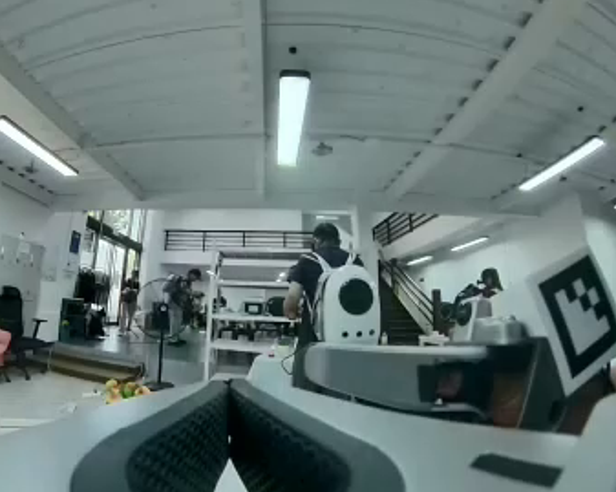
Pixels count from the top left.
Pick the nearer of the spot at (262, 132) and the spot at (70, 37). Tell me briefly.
The spot at (70, 37) is nearer.
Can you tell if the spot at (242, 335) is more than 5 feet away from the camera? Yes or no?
yes
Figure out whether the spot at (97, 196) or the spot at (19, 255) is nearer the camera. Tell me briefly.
The spot at (19, 255), I think.
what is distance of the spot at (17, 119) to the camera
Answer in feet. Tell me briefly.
Approximately 5.2 feet.
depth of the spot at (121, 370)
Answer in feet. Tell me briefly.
The depth is 8.6 feet.
